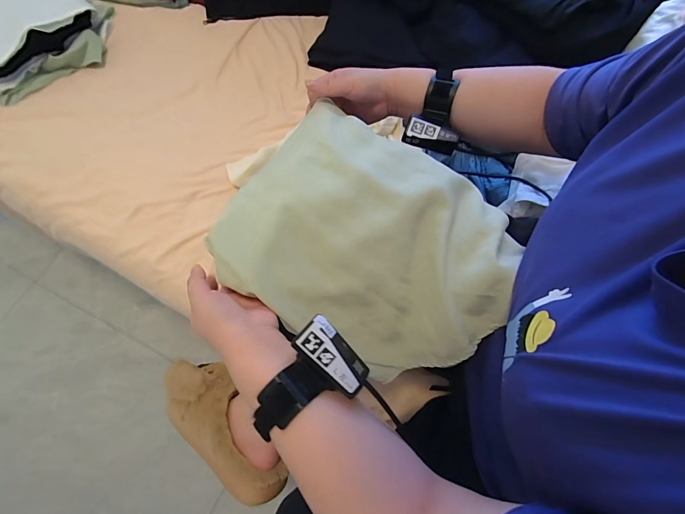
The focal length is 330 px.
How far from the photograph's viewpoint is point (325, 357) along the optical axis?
0.28 metres

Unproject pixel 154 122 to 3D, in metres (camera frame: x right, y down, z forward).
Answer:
(-0.359, -0.257, 0.637)

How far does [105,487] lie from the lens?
2.819 feet

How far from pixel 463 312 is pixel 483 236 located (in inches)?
3.27

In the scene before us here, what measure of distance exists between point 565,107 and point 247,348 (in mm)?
404

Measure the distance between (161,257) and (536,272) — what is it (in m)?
0.55

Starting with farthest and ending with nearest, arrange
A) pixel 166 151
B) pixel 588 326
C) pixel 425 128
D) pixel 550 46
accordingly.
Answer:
pixel 166 151 > pixel 550 46 > pixel 425 128 > pixel 588 326

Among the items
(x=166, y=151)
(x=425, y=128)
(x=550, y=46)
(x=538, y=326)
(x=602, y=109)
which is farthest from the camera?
(x=166, y=151)

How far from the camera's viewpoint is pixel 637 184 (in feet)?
0.79

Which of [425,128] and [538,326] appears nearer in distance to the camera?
[538,326]

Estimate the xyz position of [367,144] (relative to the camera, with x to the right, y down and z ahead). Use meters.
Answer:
(0.029, -0.132, 0.392)

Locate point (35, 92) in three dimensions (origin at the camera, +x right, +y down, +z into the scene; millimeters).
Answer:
(-588, -314, 638)

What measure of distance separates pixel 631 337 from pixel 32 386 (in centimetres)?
129.5

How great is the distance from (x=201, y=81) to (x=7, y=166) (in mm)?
380

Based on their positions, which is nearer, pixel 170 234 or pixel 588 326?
pixel 588 326

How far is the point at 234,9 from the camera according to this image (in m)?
0.72

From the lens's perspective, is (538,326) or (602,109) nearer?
(538,326)

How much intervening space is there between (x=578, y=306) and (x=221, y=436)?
1.683 ft

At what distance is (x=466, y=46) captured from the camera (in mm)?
604

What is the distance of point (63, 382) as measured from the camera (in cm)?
91.1

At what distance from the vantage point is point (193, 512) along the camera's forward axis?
843 millimetres

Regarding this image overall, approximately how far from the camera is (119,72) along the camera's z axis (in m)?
0.67

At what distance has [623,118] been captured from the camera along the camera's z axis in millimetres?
276
